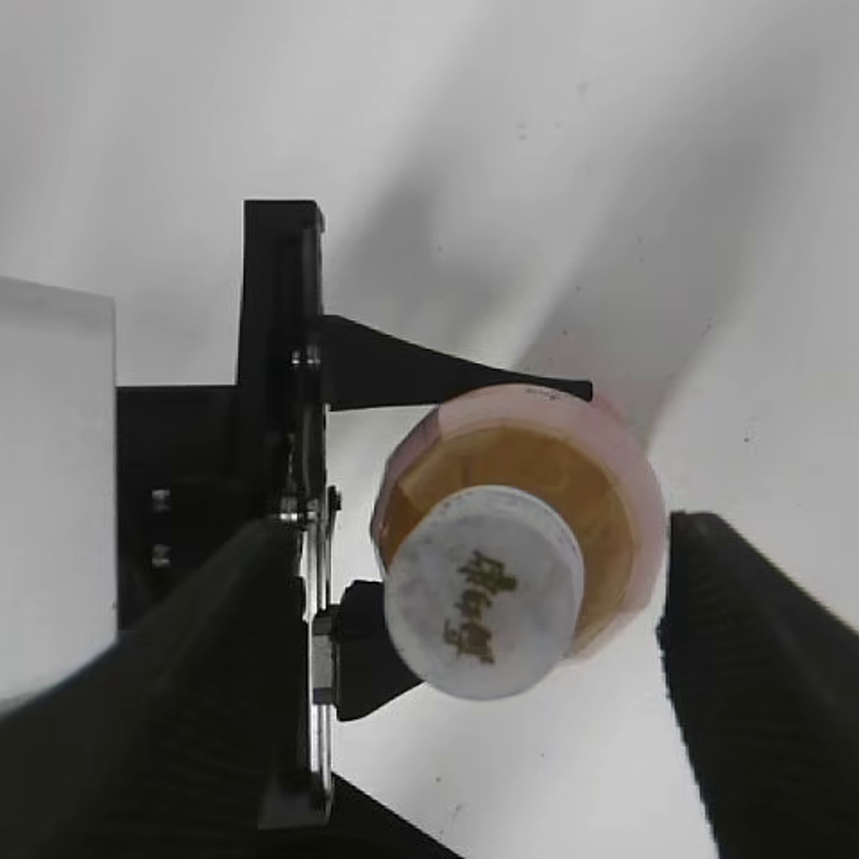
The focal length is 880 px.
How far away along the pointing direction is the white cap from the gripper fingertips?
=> 0.6 cm
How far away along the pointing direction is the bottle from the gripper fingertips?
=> 1.3 cm
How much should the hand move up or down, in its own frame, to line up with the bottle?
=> up by 0.2 cm
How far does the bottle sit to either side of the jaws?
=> right by 0.6 cm
